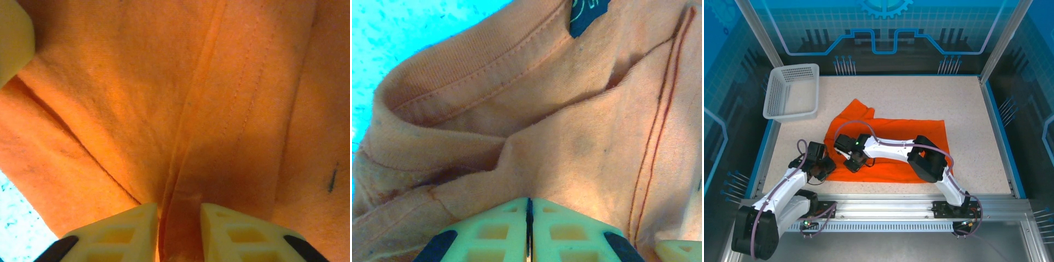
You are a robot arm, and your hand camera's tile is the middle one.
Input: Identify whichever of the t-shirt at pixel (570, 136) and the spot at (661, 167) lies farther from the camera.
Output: the spot at (661, 167)
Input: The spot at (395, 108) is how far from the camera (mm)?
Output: ~65 millimetres
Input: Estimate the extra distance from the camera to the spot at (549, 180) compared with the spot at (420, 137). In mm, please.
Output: ~32 millimetres
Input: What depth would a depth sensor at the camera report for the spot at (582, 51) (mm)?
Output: ~82 millimetres
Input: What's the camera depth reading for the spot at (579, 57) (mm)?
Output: ~83 millimetres
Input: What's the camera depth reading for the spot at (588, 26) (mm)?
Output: ~81 millimetres
